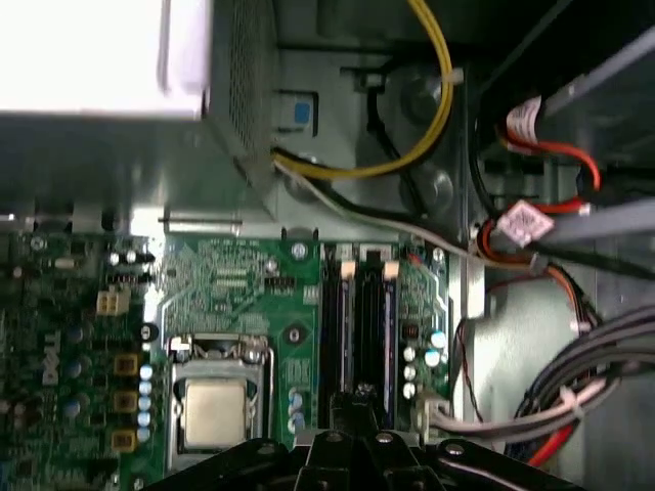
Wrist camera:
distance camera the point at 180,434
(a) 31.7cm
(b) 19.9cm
b
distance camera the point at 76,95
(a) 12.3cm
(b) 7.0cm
b
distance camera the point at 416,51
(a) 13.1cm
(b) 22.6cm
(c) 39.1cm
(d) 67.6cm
b
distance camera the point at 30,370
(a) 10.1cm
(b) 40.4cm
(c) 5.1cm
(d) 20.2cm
d
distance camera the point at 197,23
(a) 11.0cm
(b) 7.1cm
b
